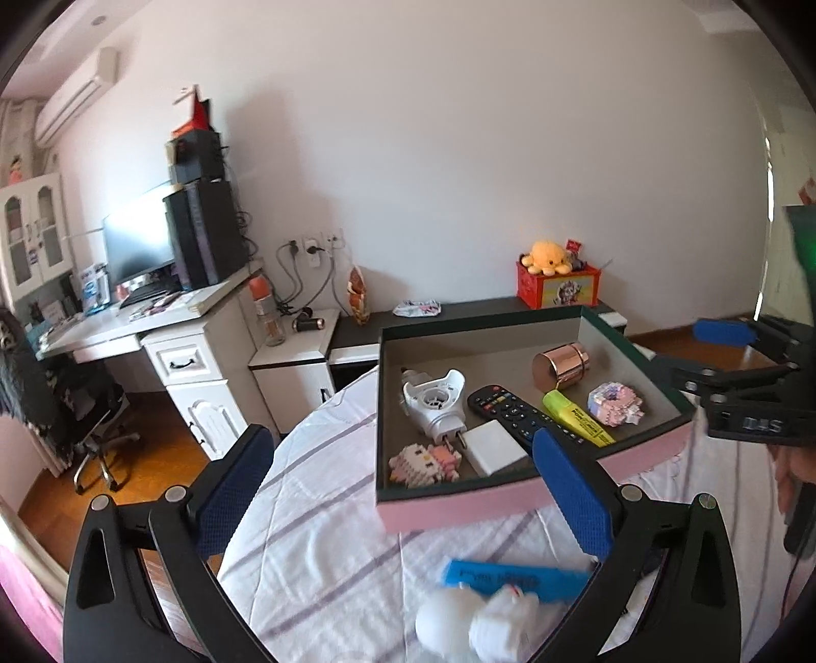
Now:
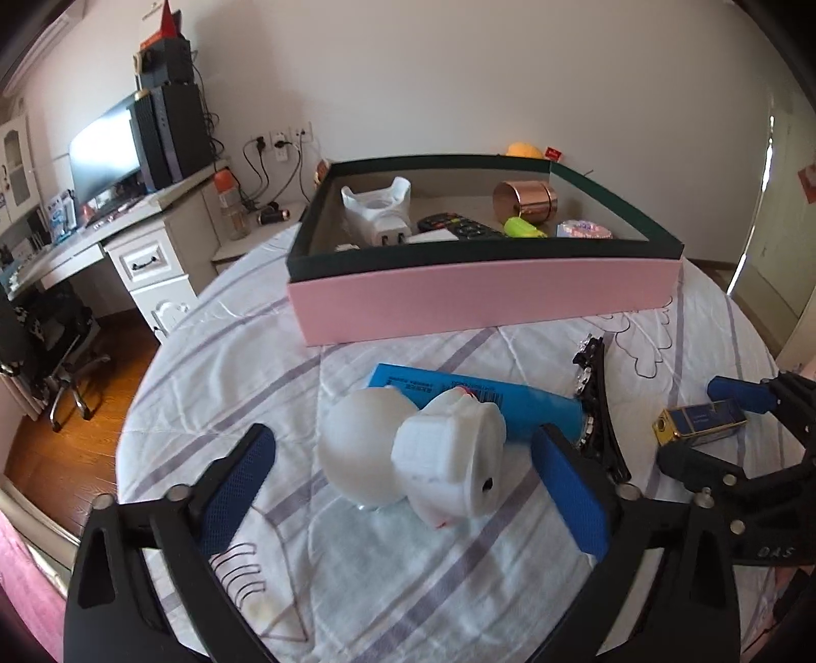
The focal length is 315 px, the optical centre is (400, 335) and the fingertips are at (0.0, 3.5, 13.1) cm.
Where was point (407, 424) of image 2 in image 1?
[479, 620]
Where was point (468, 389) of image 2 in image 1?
[516, 581]
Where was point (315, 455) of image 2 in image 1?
[405, 622]
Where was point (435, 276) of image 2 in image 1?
[491, 496]
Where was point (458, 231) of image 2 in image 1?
[504, 416]
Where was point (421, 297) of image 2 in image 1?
[477, 506]
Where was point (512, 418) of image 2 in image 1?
[545, 594]
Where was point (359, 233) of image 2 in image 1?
[421, 426]
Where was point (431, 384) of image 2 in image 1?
[490, 574]
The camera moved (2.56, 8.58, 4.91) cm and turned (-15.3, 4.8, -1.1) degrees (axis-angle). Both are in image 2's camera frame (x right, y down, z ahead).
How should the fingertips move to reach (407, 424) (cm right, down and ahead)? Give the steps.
Same point in image 1: (479, 620)
Lens distortion: too large to triangulate
Depth by eye ≈ 9.4 cm
Right of the camera = (x - centre x) * depth / focal length = (407 - 400) * 9.4 / 315 = 0.2 cm
Down from the camera = (y - centre y) * depth / focal length = (424 - 335) * 9.4 / 315 = 2.7 cm
From the fingertips = (right, down, depth) - fingertips = (0.2, 2.7, 9.4) - (0.0, 3.5, 13.1) = (0.2, -0.8, -3.7) cm
Would closing now pinch that exact spot? maybe
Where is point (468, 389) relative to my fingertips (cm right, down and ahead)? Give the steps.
Same point in image 1: (516, 581)
Lens distortion: too large to triangulate
Depth by eye ≈ 13.6 cm
Right of the camera = (x - centre x) * depth / focal length = (468 - 400) * 13.6 / 315 = 2.9 cm
Down from the camera = (y - centre y) * depth / focal length = (389 - 335) * 13.6 / 315 = 2.3 cm
From the fingertips = (right, down, depth) - fingertips = (2.9, 2.3, 13.6) - (0.0, 3.5, 13.1) = (2.9, -1.2, 0.5) cm
Would closing now pinch that exact spot? maybe
